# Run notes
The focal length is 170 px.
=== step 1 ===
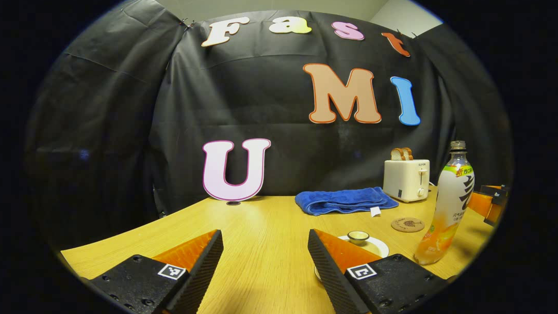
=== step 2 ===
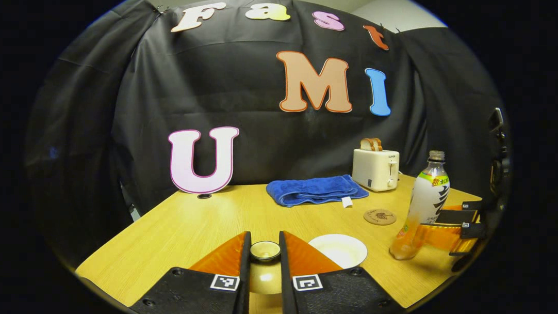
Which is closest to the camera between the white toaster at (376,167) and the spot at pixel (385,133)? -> The white toaster at (376,167)
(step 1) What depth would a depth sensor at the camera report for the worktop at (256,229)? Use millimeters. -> 351 mm
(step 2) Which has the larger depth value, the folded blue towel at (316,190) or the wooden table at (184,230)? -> The folded blue towel
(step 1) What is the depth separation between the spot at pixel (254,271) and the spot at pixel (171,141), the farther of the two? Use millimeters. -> 502 mm
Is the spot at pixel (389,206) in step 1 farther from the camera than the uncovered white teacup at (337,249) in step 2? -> Yes
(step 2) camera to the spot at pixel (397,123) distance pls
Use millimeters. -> 858 mm
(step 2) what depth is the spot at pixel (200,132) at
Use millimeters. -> 672 mm
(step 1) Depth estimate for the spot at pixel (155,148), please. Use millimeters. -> 662 mm
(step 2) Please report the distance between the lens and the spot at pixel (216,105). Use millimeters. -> 670 mm
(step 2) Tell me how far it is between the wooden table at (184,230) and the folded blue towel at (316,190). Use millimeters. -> 452 mm
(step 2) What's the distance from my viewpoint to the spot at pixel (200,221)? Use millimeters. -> 356 mm
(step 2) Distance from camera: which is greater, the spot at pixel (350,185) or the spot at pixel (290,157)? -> The spot at pixel (290,157)
